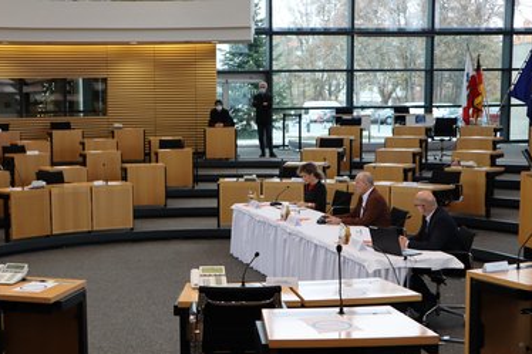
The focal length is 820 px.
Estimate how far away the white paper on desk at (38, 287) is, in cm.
629.7
